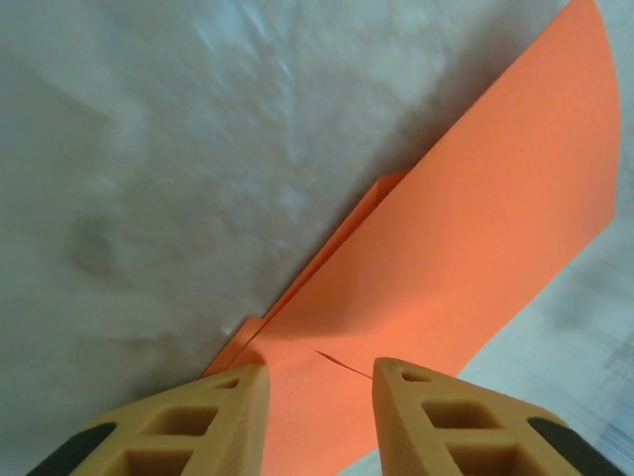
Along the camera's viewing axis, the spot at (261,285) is 8.2 cm out.
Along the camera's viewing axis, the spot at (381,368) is 8.4 cm out.
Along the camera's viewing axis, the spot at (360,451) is 13.3 cm out.
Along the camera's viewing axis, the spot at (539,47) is 8.4 cm out.
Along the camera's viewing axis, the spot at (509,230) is 11.6 cm out.
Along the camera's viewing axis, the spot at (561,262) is 14.5 cm out.
